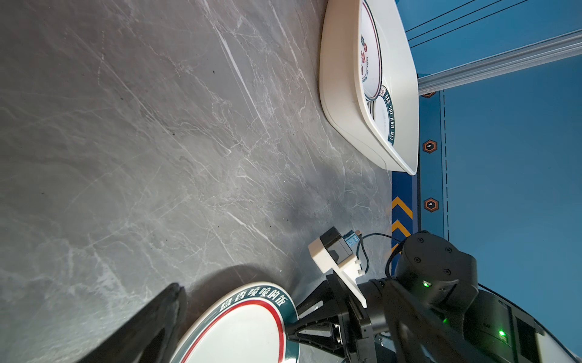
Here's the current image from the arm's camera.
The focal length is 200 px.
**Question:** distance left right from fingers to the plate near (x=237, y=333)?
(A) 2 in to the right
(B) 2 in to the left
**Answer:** B

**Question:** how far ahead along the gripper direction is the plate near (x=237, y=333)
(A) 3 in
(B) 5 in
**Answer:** A

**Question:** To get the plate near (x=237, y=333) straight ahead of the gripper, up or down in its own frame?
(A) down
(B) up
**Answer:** A

